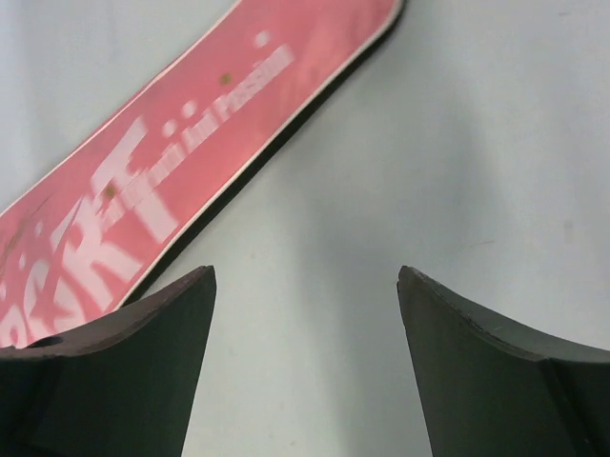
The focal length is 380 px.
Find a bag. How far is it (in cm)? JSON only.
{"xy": [191, 125], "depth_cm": 32.2}
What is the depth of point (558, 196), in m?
0.220
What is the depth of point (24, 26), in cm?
51.6
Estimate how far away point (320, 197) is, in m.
0.294
